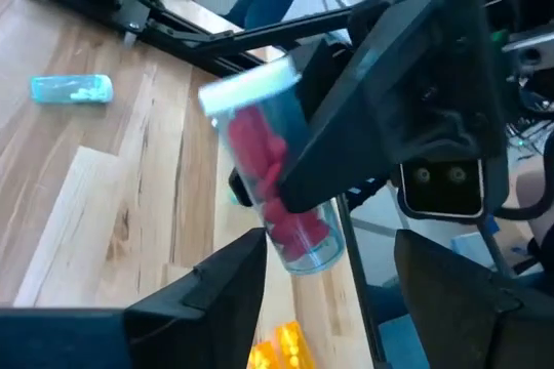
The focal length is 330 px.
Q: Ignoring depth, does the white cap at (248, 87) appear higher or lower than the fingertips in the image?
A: higher
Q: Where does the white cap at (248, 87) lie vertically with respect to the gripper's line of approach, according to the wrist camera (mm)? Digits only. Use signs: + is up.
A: +49
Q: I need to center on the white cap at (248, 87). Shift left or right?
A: left
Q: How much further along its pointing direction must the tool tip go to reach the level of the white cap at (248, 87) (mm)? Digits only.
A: 6
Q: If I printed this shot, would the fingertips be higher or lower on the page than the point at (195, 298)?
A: higher
